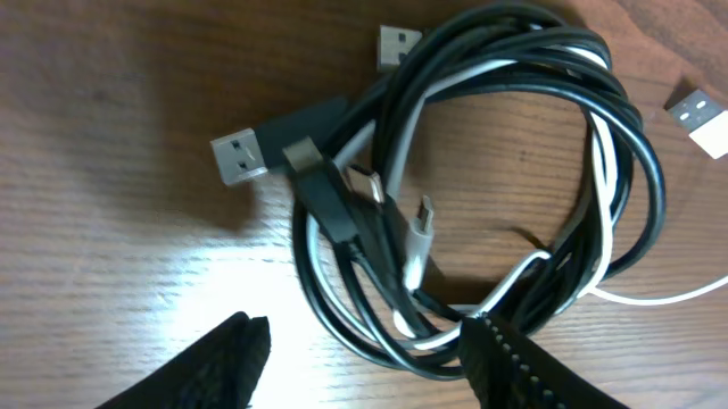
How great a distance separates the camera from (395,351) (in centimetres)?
10.8

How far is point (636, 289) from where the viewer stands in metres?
0.188

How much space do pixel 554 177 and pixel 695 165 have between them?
0.264 ft

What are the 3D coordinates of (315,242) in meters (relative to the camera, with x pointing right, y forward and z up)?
(-0.014, 0.101, -0.010)

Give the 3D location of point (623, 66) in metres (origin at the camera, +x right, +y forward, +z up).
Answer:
(0.096, 0.137, 0.052)

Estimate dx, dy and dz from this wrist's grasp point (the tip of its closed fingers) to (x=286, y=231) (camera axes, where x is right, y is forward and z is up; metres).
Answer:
(-0.025, 0.025, 0.025)

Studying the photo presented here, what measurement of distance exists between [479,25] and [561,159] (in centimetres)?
7.3

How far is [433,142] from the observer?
0.409ft

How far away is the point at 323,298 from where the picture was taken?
0.107 meters

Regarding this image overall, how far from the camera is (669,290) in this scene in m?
0.197

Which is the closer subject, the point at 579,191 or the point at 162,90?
the point at 162,90

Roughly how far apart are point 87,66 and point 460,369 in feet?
0.451

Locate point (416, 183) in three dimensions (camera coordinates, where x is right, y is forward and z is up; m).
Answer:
(0.017, 0.128, 0.007)

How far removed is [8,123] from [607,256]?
19.1 centimetres

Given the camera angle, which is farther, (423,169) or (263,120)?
(423,169)

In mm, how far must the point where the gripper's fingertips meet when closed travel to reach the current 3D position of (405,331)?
21

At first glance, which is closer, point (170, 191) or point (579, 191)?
point (170, 191)

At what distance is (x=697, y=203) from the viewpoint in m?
0.178

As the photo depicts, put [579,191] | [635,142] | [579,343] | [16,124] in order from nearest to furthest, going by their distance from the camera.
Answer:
[16,124], [635,142], [579,191], [579,343]

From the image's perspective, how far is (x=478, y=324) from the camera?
0.322 ft

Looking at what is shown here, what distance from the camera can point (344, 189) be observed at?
0.084m

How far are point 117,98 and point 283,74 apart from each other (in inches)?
1.68

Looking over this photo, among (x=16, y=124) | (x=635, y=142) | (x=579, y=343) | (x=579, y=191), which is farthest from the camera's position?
(x=579, y=343)

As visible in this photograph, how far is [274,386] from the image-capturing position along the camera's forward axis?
140 millimetres

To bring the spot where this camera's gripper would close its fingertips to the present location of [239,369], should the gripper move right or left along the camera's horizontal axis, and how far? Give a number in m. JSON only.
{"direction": "left", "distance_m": 0.030}

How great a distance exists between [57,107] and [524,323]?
16.8cm

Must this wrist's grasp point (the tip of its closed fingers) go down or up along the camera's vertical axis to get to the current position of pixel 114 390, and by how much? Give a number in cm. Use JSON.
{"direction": "down", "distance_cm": 2.8}
